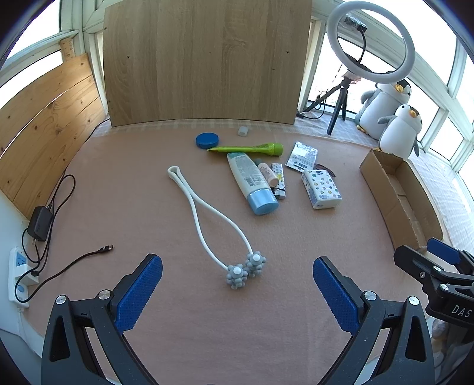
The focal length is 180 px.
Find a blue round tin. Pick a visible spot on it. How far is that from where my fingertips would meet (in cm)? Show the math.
Where the fingertips would meet: pixel (237, 249), depth ~ 13.1 cm
Blue round tin: pixel (206, 140), depth ~ 37.5 cm
Ahead = object depth - fingertip depth = 37.5 - 13.1 = 24.4 cm
Right of the fingertips ~ -6.7 cm
Down from the fingertips ~ -16.8 cm
Total distance = sqrt(ahead**2 + right**2 + down**2) = sqrt(24.4**2 + (-6.7)**2 + (-16.8)**2) = 30.4 cm
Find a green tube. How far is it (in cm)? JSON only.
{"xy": [249, 148], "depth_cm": 34.8}
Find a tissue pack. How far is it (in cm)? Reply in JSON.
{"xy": [321, 189], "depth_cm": 29.3}
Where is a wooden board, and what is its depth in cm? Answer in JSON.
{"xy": [204, 62], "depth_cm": 34.8}
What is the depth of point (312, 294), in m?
0.215
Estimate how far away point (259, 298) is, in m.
0.212
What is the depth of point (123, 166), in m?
0.332
